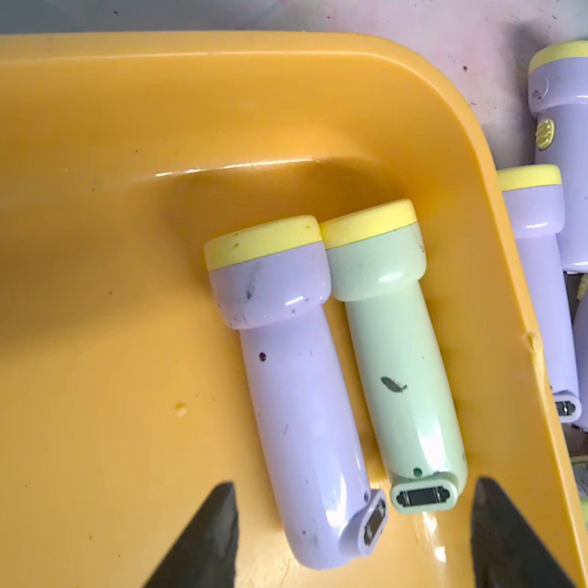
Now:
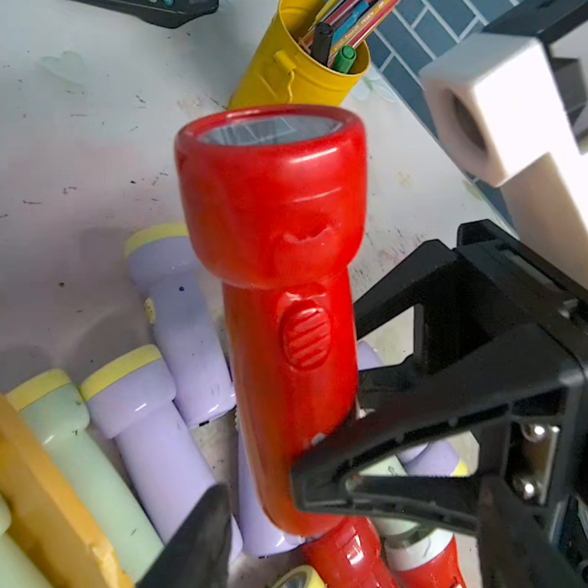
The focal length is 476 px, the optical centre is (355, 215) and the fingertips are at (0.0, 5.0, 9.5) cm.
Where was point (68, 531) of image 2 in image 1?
[505, 305]
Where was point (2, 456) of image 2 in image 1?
[455, 205]
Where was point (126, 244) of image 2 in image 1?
[539, 53]
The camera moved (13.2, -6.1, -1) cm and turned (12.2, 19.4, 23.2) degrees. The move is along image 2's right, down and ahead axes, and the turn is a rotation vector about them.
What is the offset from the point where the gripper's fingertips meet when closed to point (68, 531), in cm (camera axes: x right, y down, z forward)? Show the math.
Same point in image 1: (505, 305)
Lens distortion: small
With the camera's turn undone = (505, 305) rotated by (-12.2, -19.4, -23.2) degrees = (389, 370)
Disparity in x = 389 - 68 = 321 px
Pixels from centre = 389 - 355 = 34 px
Depth = (focal length × move right - pixels from centre × move ahead) / disparity = (476 × 13.2 - 34 × (-1)) / 321 = (6283.2 - (-34)) / 321 = 6317.2 / 321 = 19.7 cm
Right of the camera ≈ -11.9 cm
Down from the camera ≈ 12.2 cm
From the fingertips = (right, down, depth) - fingertips = (-11.9, 12.2, 19.7) - (0.0, 5.0, 9.5) = (-11.9, 7.2, 10.2) cm
Between the fingers? no
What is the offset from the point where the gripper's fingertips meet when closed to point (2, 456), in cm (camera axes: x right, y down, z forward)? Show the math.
Same point in image 1: (455, 205)
Lens distortion: small
With the camera's turn undone = (455, 205) rotated by (-12.2, -19.4, -23.2) degrees = (305, 299)
Disparity in x = 305 - 2 = 303 px
Pixels from centre = 305 - 355 = -50 px
Depth = (focal length × move right - pixels from centre × move ahead) / disparity = (476 × 13.2 - (-50) × (-1)) / 303 = (6283.2 - 50) / 303 = 6233.2 / 303 = 20.6 cm
Right of the camera ≈ -15.3 cm
Down from the camera ≈ 9.7 cm
From the fingertips = (right, down, depth) - fingertips = (-15.3, 9.7, 20.6) - (0.0, 5.0, 9.5) = (-15.3, 4.7, 11.1) cm
Between the fingers? no
